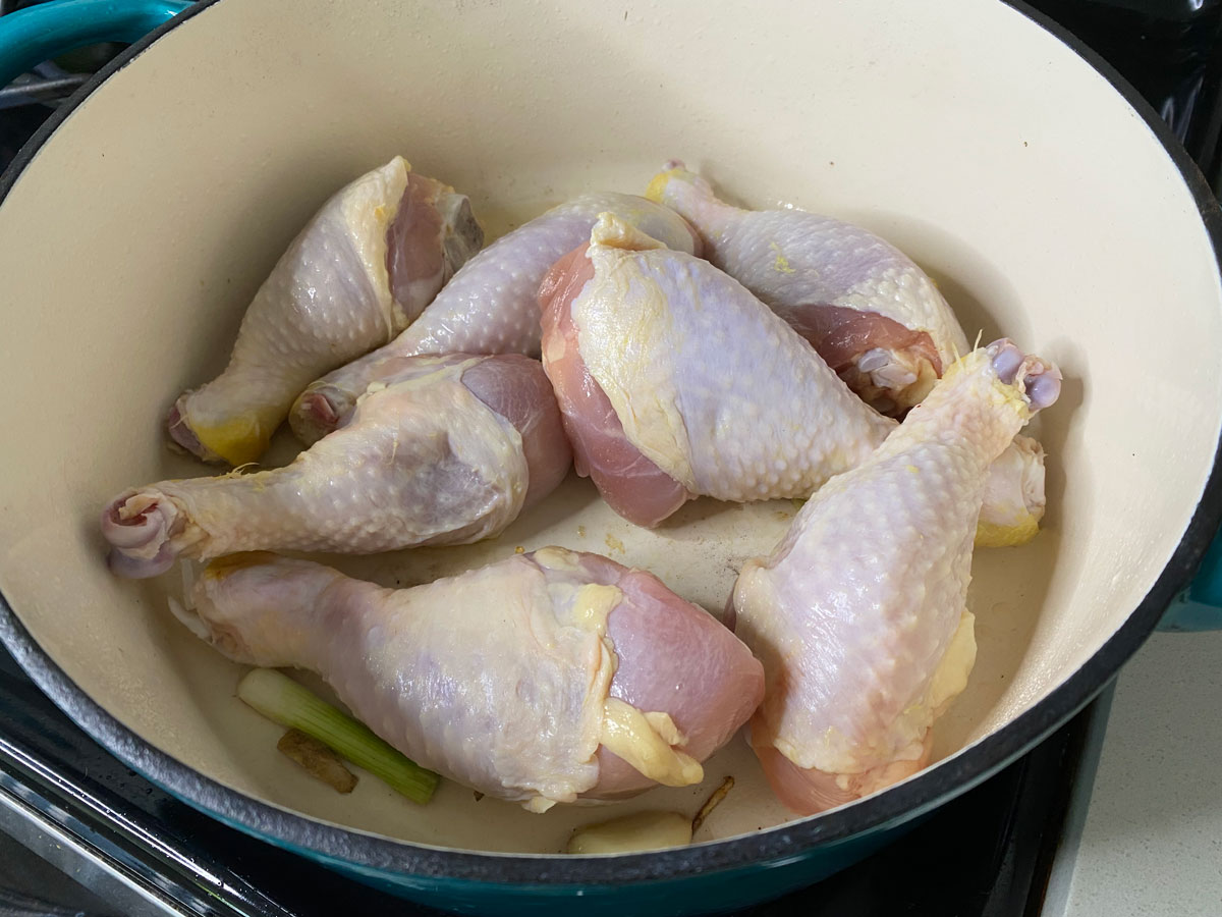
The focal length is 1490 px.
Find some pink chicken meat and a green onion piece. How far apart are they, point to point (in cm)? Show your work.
Pink chicken meat: at (502, 665), depth ≈ 34.2 cm
Green onion piece: at (335, 730), depth ≈ 37.2 cm
Gap across the image ≈ 4.8 cm
Depth gap = 37.2 - 34.2 = 3.0 cm
Total distance = √(gap across the image² + depth gap²) = √(4.8² + 3.0²) = 5.7 cm
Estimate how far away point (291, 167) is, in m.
0.436
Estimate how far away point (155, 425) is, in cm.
41.1
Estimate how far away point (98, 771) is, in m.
0.368
